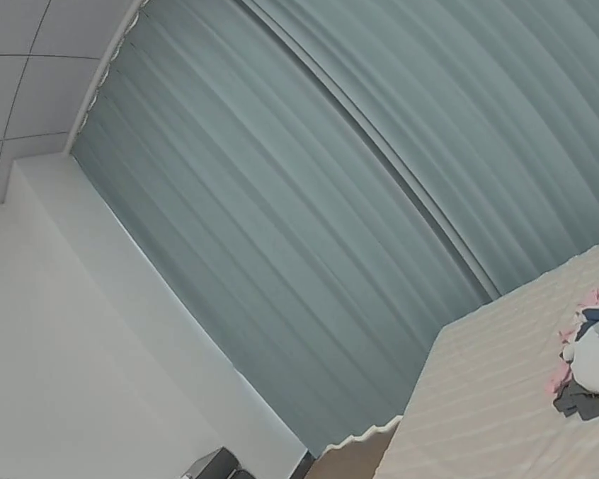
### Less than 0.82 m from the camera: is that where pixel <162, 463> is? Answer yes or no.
No.

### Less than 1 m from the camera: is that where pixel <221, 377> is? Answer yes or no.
No.

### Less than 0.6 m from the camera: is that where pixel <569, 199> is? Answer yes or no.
No.

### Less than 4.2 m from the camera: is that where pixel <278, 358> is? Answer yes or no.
Yes.

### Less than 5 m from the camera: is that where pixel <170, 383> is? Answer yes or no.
Yes.

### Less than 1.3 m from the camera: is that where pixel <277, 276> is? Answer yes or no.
No.

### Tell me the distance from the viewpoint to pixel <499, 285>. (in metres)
Approx. 1.53 m.

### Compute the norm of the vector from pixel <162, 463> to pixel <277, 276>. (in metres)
Approx. 1.36 m.

